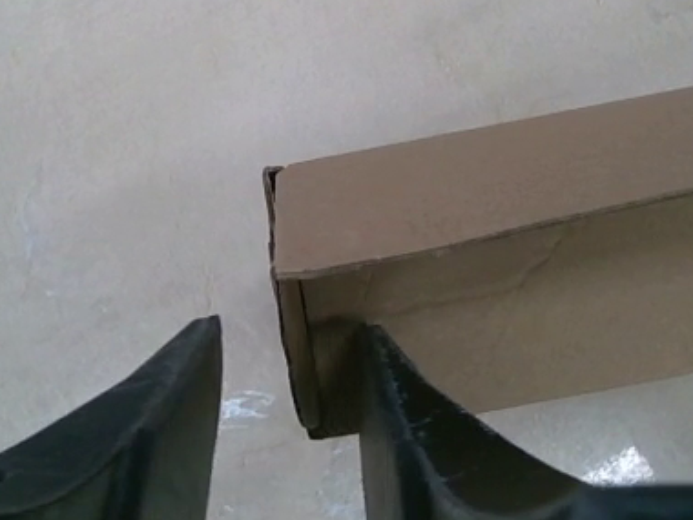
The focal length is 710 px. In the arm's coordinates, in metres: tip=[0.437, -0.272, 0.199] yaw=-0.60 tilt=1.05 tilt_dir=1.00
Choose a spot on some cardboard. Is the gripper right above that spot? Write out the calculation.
Cardboard: at (673, 232)
Where the gripper would land: (289, 337)
Offset right in the image ≈ 0.084 m
Offset up in the image ≈ 0.022 m
Image right, in the arm's axes = (cos(yaw), sin(yaw)) = (cos(-0.60), sin(-0.60)) = (0.825, -0.565)
Image up, in the arm's axes = (-sin(yaw), cos(yaw)) = (0.565, 0.825)
Move = offset right · image right + offset up · image up = 0.084 · (0.825, -0.565) + 0.022 · (0.565, 0.825) = (0.082, -0.029) m
Goal = tip + move = (0.437, -0.272) + (0.082, -0.029) = (0.519, -0.301) m
Length of the move = √(0.082² + (-0.029)²) = 0.087 m
Lined up (within 0.02 m)? 0.087 ≥ 0.02, so no
